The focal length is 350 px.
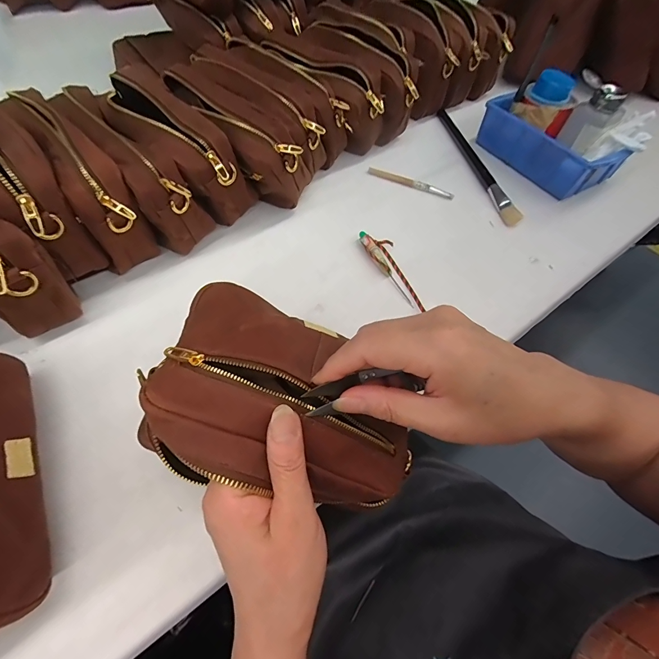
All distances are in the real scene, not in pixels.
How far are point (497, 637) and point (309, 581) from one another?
0.492 ft

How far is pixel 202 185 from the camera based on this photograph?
1.216ft

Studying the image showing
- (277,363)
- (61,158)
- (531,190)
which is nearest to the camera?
(277,363)

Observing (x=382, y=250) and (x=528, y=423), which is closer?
(x=528, y=423)

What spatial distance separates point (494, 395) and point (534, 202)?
1.669ft

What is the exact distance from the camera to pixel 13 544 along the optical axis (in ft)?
0.715

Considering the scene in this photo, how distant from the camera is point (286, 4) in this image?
1.975 ft

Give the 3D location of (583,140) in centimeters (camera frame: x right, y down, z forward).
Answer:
(37.8, -28.2, 52.2)

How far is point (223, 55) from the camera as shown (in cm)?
44.8

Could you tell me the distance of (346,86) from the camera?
458 mm

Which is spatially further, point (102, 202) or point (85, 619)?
point (102, 202)

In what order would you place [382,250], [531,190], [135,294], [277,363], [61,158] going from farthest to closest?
[531,190] > [382,250] > [135,294] > [61,158] > [277,363]

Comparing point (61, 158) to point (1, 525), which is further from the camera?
point (61, 158)

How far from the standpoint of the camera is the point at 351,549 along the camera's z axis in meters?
0.439

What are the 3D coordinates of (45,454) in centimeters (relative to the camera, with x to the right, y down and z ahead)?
(-21.0, 9.3, 25.9)

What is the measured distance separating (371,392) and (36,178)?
312mm

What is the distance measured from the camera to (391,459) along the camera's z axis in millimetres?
237

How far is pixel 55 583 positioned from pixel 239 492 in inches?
6.72

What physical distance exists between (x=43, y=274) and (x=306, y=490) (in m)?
0.283

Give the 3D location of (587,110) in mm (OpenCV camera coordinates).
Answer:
(371, -315, 503)

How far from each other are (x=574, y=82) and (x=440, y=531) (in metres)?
0.672

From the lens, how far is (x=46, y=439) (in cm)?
26.5

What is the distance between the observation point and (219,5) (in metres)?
0.524
